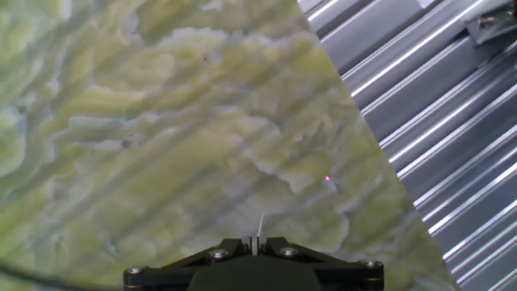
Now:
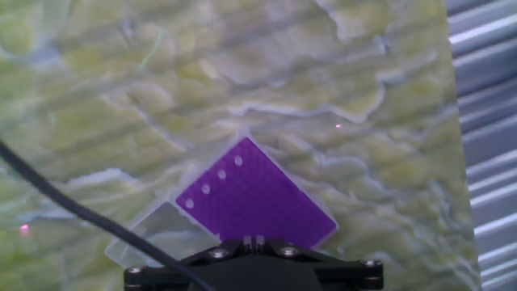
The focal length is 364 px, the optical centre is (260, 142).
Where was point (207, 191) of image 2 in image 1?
out of view
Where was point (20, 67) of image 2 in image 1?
out of view
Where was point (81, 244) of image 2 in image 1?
out of view
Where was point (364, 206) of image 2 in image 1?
out of view
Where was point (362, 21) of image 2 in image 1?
[309, 174]
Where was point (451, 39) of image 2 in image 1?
[390, 161]
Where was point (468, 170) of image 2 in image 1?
[445, 256]
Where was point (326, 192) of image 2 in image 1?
out of view
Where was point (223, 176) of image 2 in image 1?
out of view
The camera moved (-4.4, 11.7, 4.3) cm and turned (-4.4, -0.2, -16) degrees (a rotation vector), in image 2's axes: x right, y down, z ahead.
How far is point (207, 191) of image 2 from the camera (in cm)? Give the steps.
Same point in image 1: out of view, so can't triangulate
Depth ≈ 29.2 cm
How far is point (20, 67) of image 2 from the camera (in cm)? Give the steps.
Same point in image 1: out of view, so can't triangulate
Depth ≈ 28.9 cm
